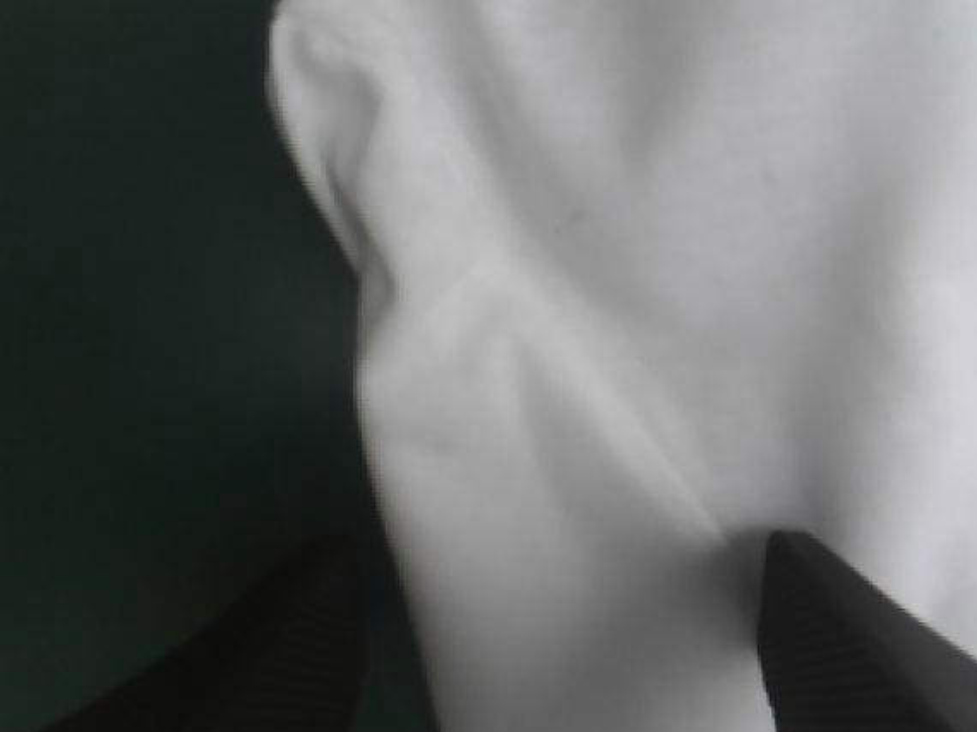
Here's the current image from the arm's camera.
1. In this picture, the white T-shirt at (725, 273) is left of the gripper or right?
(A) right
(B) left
(A)
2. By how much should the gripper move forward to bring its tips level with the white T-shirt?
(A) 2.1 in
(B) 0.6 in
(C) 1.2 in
(B)
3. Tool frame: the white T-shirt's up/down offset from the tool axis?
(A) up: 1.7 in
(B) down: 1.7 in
(A)
